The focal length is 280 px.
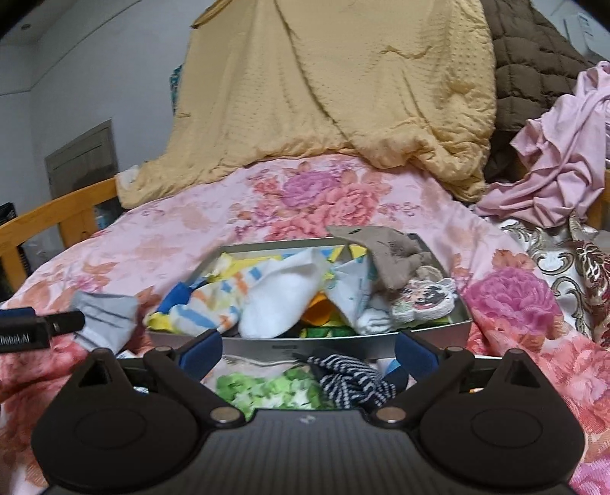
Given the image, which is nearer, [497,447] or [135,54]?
[497,447]

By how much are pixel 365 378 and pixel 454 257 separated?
27.5cm

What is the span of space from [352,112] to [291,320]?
2.173 feet

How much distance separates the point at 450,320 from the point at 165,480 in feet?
0.905

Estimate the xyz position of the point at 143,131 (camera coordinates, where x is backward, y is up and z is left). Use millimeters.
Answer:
(-1171, 693, 858)

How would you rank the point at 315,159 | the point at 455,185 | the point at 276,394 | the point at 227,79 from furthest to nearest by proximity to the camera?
the point at 227,79, the point at 315,159, the point at 455,185, the point at 276,394

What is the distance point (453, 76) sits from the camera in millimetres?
532

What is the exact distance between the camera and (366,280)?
268 millimetres

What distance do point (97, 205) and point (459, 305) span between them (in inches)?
32.90

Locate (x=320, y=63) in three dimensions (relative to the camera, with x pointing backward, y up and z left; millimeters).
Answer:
(-759, 665, -37)

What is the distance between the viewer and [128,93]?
108.5cm

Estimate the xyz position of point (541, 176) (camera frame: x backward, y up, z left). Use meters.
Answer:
(-0.350, 0.154, -0.408)

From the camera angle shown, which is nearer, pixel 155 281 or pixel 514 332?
pixel 514 332

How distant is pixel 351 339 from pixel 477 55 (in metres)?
0.722

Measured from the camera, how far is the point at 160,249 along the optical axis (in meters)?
0.457

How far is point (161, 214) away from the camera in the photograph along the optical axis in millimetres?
550

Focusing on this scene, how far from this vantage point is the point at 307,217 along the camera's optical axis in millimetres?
586

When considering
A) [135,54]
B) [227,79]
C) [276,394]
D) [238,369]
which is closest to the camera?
[276,394]

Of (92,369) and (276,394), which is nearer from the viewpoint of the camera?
(92,369)

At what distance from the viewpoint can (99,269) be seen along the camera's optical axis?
0.347 m

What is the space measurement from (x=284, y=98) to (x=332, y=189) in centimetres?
40.2

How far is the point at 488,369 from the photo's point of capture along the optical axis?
7.4 cm

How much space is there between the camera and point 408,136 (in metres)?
0.552
